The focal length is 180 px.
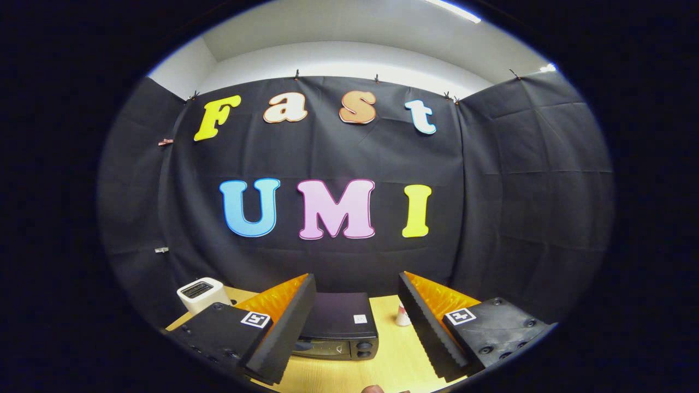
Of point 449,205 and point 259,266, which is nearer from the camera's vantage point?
point 259,266

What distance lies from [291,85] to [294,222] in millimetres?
942

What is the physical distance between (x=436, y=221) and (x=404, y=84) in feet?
3.510

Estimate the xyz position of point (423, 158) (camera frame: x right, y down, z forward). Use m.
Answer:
(0.393, -0.298, 0.946)

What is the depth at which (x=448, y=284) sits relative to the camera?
0.983 m

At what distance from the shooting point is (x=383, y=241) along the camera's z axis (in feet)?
2.964

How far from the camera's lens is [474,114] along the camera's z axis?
0.870m

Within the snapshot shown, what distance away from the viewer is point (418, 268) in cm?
93.8

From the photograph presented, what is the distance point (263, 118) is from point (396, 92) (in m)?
0.834

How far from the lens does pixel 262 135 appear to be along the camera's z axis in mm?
801

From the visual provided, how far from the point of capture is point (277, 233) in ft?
2.681

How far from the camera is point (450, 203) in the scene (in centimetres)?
97.6

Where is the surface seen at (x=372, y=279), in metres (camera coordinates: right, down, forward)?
(0.097, 0.472, 0.894)

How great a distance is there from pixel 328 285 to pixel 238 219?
620 millimetres

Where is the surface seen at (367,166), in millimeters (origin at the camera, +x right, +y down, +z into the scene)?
(65, -216, 889)

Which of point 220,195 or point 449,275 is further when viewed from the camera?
point 449,275

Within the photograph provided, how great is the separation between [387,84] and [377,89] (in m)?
0.105

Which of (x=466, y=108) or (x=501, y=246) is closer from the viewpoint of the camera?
(x=501, y=246)

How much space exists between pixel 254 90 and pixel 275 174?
2.301 feet

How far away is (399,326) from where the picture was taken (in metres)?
0.469

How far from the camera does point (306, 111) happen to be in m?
0.828
